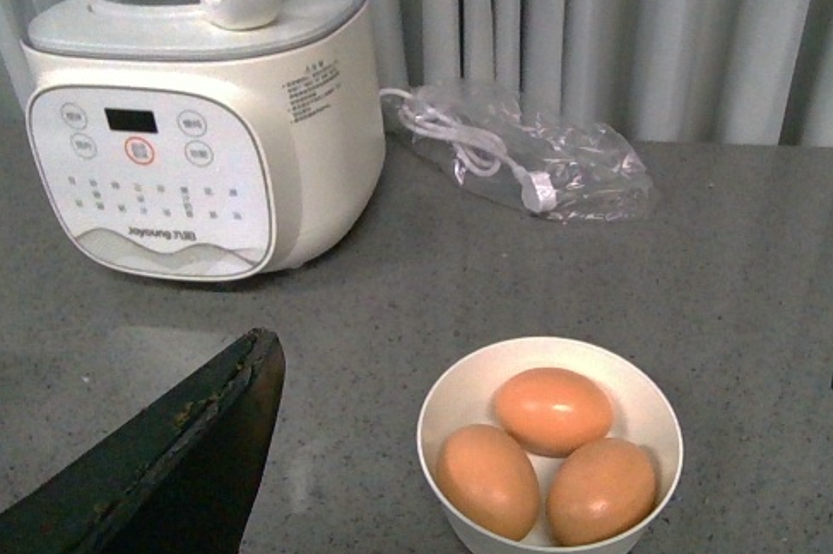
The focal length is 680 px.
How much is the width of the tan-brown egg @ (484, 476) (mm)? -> About 37 millimetres.
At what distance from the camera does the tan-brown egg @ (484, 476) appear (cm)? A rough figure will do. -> About 29 centimetres.
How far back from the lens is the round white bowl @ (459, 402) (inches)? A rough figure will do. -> About 13 inches.
